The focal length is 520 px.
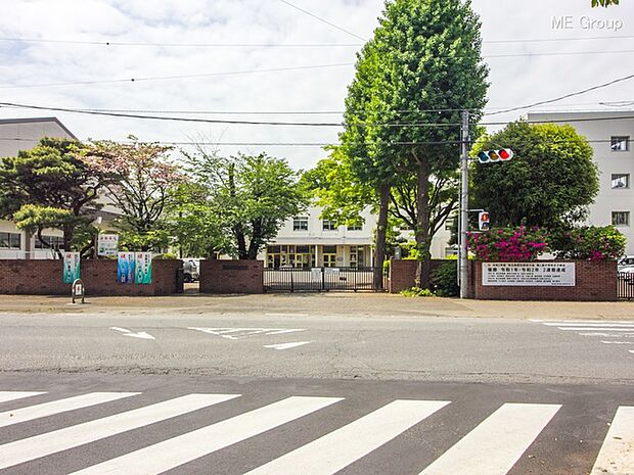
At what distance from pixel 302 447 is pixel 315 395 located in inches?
74.0

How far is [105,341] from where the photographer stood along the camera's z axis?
10844mm

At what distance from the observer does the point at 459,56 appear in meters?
20.8

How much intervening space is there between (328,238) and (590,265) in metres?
34.0

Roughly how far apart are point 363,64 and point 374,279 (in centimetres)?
1082

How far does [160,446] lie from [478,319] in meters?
12.2

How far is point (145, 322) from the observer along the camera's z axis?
14.1 metres

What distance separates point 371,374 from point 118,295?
16.9m

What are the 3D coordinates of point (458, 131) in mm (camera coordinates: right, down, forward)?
(5796, -4352, 21453)

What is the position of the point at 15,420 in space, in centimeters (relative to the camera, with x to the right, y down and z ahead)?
(-331, 201, 577)

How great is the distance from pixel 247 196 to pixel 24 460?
20.8 meters

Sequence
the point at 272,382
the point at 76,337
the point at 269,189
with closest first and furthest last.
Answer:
1. the point at 272,382
2. the point at 76,337
3. the point at 269,189

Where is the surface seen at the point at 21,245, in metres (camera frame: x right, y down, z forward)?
(-18.82, 0.52, 33.44)

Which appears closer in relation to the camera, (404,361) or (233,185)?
(404,361)

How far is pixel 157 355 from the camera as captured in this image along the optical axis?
9414 mm

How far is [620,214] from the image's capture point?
141 ft

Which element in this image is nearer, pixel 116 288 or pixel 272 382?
pixel 272 382

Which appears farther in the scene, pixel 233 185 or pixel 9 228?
pixel 9 228

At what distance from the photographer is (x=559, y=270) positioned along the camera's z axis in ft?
67.7

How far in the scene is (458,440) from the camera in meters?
5.16

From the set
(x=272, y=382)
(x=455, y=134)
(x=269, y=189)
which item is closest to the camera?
(x=272, y=382)

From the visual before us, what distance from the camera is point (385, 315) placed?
1641 centimetres

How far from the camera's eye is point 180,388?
719 cm
